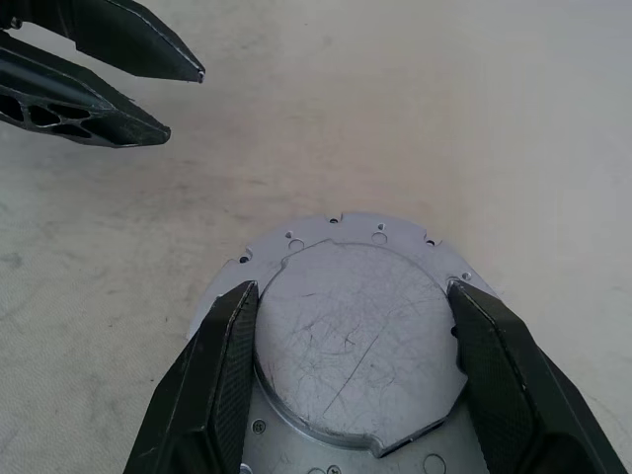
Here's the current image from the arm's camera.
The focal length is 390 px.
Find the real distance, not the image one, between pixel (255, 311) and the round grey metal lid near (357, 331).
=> approximately 26 millimetres
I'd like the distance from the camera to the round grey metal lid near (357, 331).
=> approximately 96 millimetres
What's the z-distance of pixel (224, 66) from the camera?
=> approximately 219 millimetres
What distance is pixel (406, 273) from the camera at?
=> approximately 107 millimetres
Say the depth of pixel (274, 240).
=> approximately 118 millimetres
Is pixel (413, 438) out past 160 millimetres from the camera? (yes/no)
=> no
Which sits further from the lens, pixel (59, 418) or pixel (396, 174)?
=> pixel (396, 174)
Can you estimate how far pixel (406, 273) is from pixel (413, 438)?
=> approximately 42 millimetres
